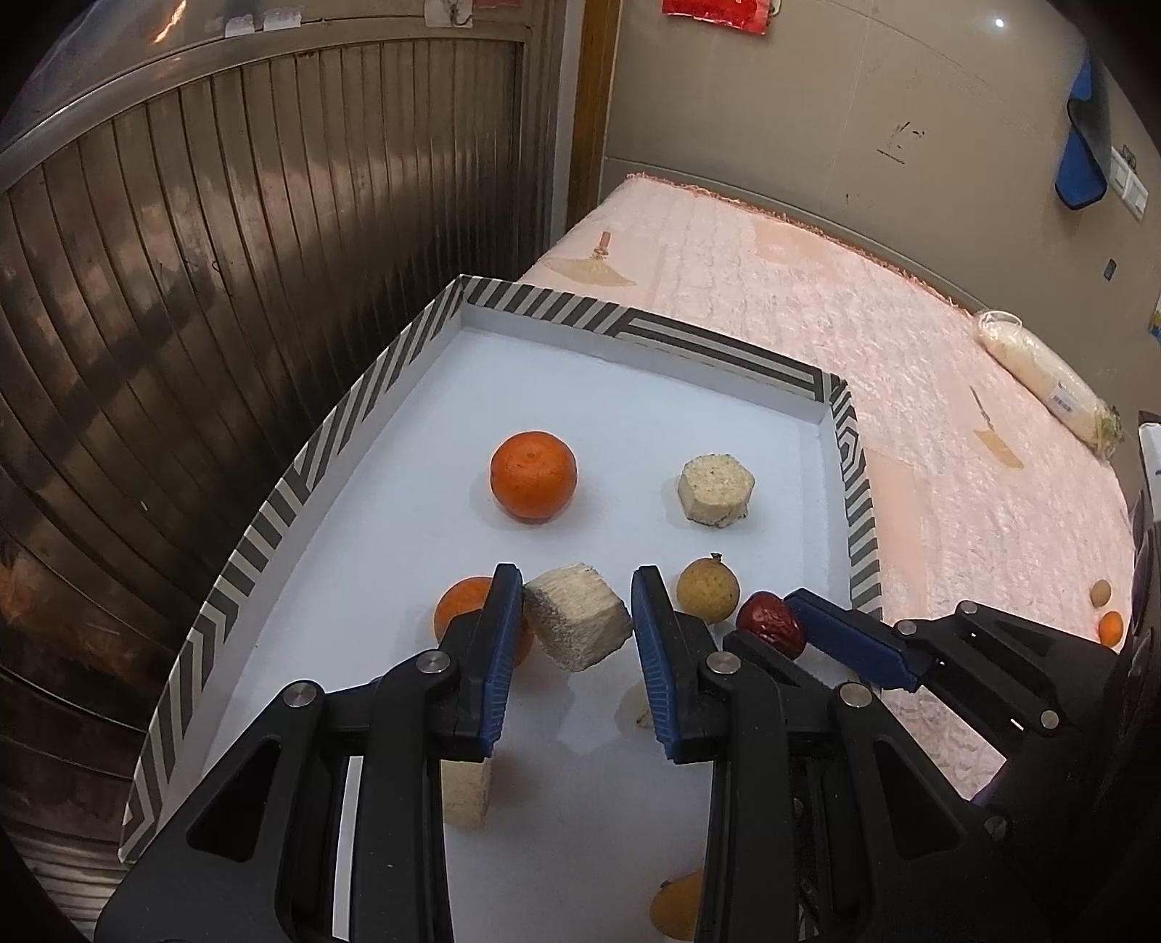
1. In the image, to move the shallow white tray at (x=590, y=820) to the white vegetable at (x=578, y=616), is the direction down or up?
up
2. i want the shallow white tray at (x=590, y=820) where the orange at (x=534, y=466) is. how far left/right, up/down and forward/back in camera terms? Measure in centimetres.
left 2 centimeters, up 11 centimeters, forward 5 centimeters
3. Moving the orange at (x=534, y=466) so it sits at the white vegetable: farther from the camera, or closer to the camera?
closer
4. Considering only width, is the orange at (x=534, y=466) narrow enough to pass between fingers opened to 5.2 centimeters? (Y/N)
Y
